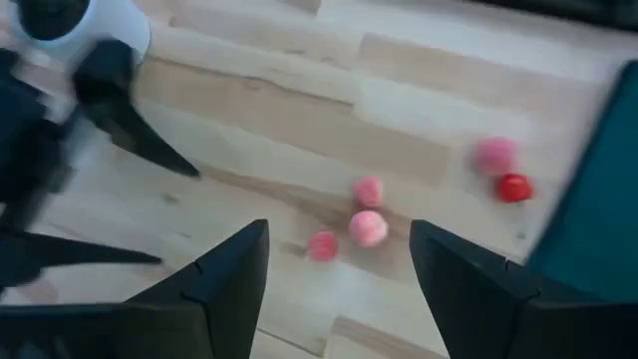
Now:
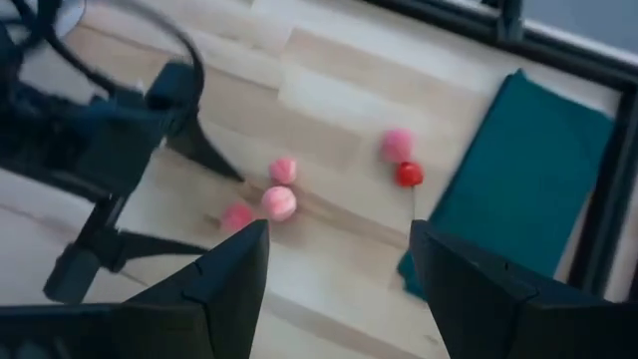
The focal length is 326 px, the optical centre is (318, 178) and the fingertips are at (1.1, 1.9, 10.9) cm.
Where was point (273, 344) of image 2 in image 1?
out of view
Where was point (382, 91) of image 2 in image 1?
[472, 94]
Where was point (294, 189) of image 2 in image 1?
[383, 212]
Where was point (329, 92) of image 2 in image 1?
[411, 101]
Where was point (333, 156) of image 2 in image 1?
[423, 171]
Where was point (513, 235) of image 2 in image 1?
out of view
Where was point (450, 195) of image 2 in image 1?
[566, 211]
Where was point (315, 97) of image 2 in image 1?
[396, 108]
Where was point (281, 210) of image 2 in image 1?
[372, 238]
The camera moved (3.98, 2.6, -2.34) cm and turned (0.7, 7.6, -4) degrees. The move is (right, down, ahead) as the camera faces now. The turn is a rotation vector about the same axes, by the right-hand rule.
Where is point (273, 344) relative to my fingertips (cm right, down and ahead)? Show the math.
Same point in image 1: out of view, so can't triangulate
Depth ≈ 30.4 cm
Right of the camera = (x - centre x) × depth / focal length = (273 - 318) × 30.4 / 326 = -4.2 cm
Down from the camera = (y - centre y) × depth / focal length = (344 - 178) × 30.4 / 326 = 15.5 cm
Offset = (right, down, depth) - fingertips = (-4.2, 15.5, 30.4) - (1.1, 1.9, 10.9) = (-5.3, 13.6, 19.5) cm
Between the fingers? no
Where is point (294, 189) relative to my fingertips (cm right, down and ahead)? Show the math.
Same point in image 1: (383, 212)
Lens distortion: small
With the camera's turn undone = (383, 212) rotated by (-0.7, -7.6, 4) degrees = (336, 218)
Disparity in x = 336 - 294 = 42 px
Pixels from centre = 336 - 318 = 18 px
Depth = (focal length × move right - pixels from centre × move ahead) / disparity = (326 × 3.98 - 18 × (-2.34)) / 42 = (1297.48 - (-42.12)) / 42 = 1339.6 / 42 = 31.9 cm
Right of the camera = (x - centre x) × depth / focal length = (294 - 318) × 31.9 / 326 = -2.3 cm
Down from the camera = (y - centre y) × depth / focal length = (189 - 178) × 31.9 / 326 = 1.1 cm
Offset = (right, down, depth) - fingertips = (-2.3, 1.1, 31.9) - (1.1, 1.9, 10.9) = (-3.4, -0.8, 21.0) cm
Between the fingers? no
